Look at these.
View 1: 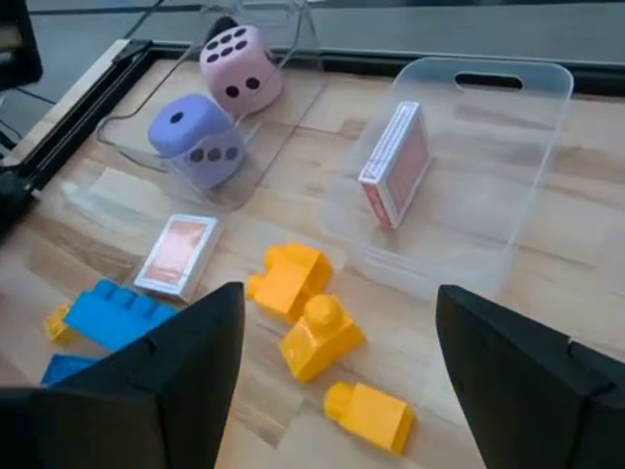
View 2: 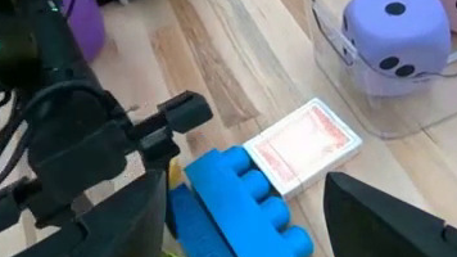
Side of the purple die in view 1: left.
